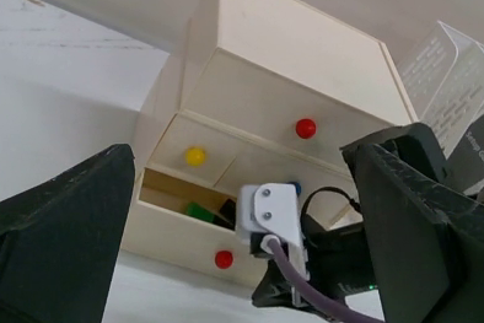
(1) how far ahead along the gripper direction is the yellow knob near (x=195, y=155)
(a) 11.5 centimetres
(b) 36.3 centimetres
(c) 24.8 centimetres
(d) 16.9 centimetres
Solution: (d) 16.9 centimetres
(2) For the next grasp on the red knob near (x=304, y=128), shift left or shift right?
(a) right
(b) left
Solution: (a) right
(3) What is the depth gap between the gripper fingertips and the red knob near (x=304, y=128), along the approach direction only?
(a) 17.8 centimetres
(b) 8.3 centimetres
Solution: (a) 17.8 centimetres
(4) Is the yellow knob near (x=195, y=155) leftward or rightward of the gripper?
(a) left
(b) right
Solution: (a) left
